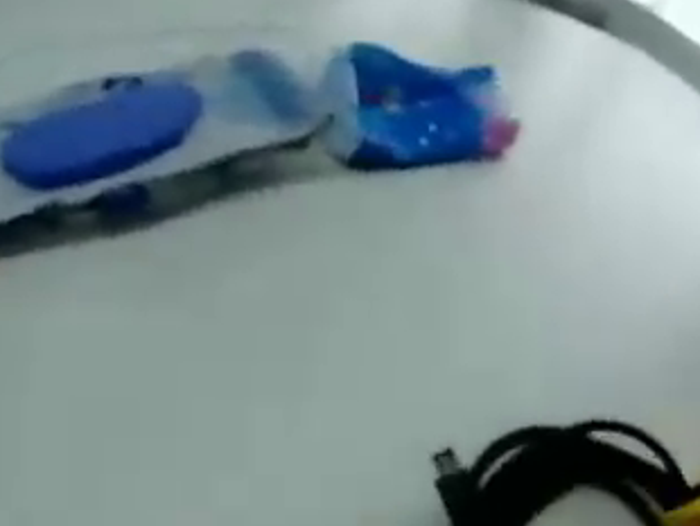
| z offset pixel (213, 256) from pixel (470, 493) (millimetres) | 52 |
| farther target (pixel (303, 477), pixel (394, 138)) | pixel (394, 138) |
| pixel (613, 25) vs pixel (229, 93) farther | pixel (613, 25) |
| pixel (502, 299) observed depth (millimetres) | 196 |
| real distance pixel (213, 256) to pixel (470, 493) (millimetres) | 122 |
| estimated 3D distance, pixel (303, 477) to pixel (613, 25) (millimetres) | 2605 |
